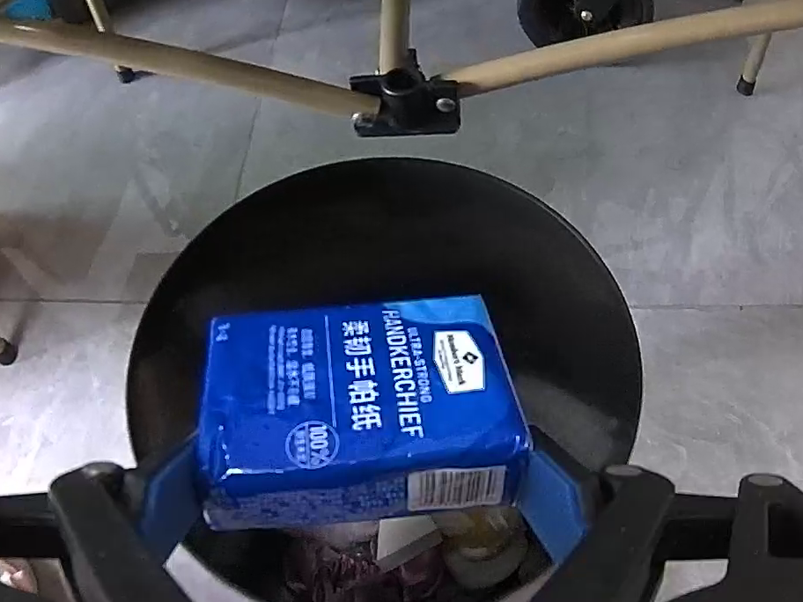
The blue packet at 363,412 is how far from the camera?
around 13.0 centimeters
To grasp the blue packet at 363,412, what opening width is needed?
around 6.5 centimeters
